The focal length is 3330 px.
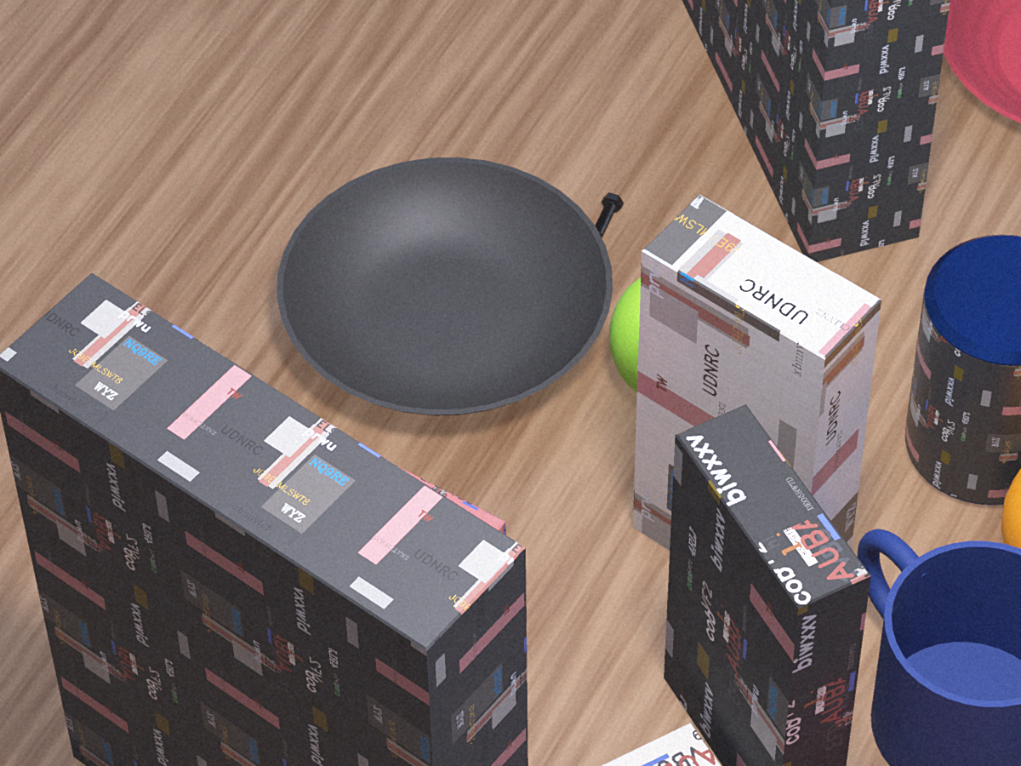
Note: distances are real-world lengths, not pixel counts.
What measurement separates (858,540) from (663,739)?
15.5 cm

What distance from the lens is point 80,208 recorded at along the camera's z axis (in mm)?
1631

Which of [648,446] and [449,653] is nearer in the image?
[449,653]

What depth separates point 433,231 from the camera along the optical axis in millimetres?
1610

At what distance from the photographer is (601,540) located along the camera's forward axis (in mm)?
1504

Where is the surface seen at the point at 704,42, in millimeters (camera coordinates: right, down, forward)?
(98, -173, 1691)

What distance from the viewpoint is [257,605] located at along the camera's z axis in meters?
1.207

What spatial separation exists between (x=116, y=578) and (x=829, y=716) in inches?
11.58

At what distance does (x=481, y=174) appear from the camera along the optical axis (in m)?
1.608

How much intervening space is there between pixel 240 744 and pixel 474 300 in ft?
1.142

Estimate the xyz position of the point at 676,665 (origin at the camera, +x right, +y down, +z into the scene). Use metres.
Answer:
(0.072, 0.121, 1.432)

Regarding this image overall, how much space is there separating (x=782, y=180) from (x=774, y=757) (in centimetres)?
35.5

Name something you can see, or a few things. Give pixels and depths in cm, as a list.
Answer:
- box (752, 351): 135.1 cm
- bowl (444, 286): 159.3 cm

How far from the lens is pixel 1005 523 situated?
1456mm

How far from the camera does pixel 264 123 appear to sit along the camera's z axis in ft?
5.462

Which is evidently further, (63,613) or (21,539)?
(21,539)

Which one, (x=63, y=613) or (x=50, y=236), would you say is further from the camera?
(x=50, y=236)

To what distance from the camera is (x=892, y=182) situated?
157.4 centimetres
